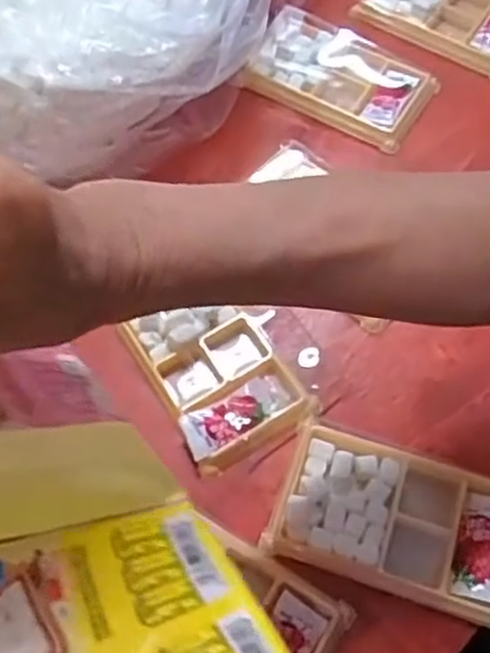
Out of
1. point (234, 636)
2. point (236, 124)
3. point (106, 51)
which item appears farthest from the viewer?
point (236, 124)

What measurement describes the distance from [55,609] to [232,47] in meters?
0.360

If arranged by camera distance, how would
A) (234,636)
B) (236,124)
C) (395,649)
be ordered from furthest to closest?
(236,124), (395,649), (234,636)

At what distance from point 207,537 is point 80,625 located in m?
0.057

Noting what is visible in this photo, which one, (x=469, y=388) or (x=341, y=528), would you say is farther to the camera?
(x=469, y=388)

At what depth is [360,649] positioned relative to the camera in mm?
383

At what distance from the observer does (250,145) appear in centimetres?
53.6

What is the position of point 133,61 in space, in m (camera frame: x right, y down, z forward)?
(-0.066, -0.158, 0.438)

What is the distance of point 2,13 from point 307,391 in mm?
290

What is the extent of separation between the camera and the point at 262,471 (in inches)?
16.79

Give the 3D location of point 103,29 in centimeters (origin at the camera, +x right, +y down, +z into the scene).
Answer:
(-8.3, -17.4, 43.1)

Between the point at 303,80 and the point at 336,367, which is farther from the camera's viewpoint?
the point at 303,80

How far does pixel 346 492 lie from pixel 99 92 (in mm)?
276

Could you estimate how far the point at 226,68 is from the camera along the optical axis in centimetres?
47.5

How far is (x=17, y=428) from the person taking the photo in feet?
0.766

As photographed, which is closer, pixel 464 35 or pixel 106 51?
pixel 106 51

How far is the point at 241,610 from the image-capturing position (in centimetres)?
24.8

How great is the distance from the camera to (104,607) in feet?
0.760

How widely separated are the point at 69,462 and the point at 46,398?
27 mm

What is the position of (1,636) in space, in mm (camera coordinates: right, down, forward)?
(-67, 86, 208)

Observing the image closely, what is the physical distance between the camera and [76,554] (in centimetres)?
23.5

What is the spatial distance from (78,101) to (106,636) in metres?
0.325

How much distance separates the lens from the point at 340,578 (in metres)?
0.396
